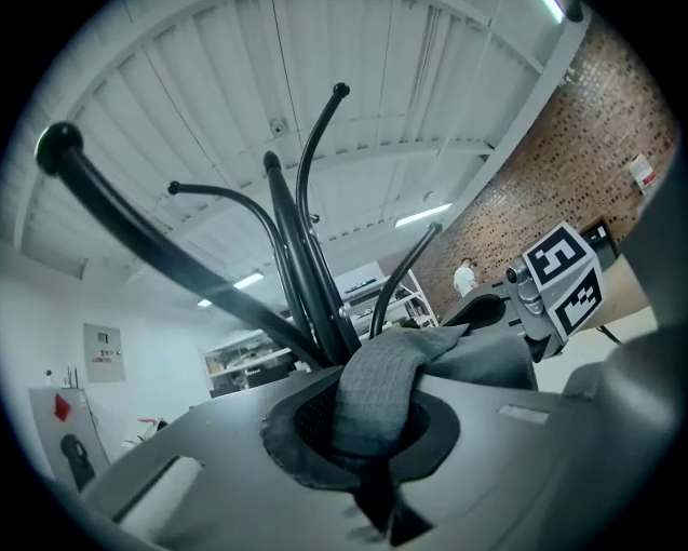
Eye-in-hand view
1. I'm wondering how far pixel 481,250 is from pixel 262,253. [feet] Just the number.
13.1
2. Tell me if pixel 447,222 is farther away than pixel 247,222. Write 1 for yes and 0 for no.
1
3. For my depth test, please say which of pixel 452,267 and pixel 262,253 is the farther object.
pixel 452,267
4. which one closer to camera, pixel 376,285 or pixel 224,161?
pixel 224,161
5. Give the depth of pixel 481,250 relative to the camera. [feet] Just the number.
8.7
